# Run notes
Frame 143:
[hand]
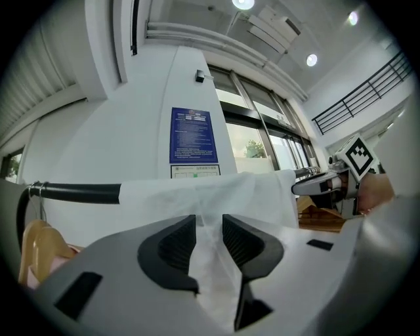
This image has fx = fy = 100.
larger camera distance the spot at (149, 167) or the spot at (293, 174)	the spot at (149, 167)
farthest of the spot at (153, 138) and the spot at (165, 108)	the spot at (165, 108)
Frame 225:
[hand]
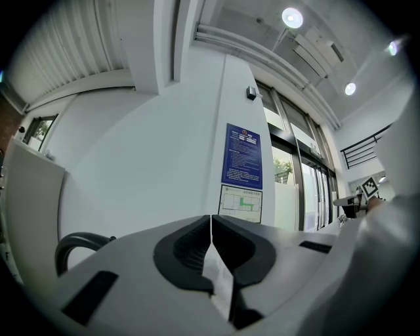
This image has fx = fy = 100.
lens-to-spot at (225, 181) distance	57 cm
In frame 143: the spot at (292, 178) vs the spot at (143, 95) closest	the spot at (292, 178)
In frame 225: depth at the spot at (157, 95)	66 cm
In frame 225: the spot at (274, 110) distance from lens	180 cm
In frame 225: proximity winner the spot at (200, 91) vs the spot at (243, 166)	the spot at (243, 166)
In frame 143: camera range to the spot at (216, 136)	70 cm
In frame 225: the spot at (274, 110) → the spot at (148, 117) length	240 cm
